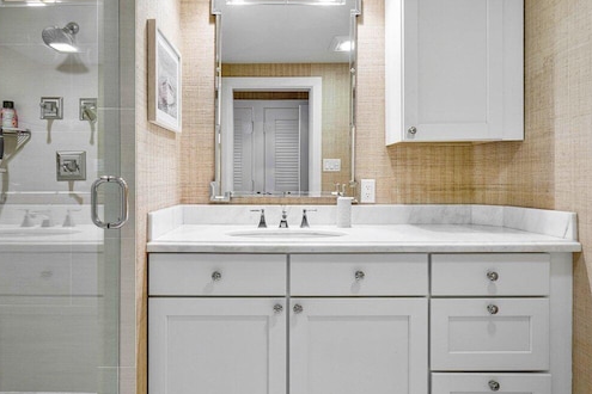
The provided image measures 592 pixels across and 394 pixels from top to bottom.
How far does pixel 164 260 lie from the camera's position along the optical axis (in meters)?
1.67

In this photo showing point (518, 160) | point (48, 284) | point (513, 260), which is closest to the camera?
point (48, 284)

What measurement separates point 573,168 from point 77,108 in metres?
1.73

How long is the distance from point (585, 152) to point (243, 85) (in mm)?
1489

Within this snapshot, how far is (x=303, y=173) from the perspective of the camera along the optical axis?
227 cm

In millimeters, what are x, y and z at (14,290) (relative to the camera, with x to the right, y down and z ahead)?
(-655, 219, 1054)

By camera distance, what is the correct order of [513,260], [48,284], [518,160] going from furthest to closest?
[518,160], [513,260], [48,284]

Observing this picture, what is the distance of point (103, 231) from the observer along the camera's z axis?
147cm

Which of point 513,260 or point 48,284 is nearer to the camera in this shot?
point 48,284

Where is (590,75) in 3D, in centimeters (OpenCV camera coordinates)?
(104, -43, 161)

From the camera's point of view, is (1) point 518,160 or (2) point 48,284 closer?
(2) point 48,284

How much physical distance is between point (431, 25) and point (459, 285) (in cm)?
112

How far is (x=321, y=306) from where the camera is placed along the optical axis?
5.47 feet

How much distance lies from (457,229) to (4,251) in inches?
70.0

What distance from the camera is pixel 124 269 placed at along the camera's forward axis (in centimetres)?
155

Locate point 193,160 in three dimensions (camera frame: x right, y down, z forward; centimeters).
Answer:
(-52, -18, 228)

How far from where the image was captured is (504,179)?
219 centimetres

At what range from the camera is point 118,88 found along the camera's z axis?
5.08 feet

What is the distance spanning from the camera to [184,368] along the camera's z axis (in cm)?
167

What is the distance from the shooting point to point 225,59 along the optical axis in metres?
2.24

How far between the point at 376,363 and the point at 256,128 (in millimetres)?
1208

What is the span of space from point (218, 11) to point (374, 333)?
168cm

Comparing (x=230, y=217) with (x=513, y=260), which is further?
(x=230, y=217)
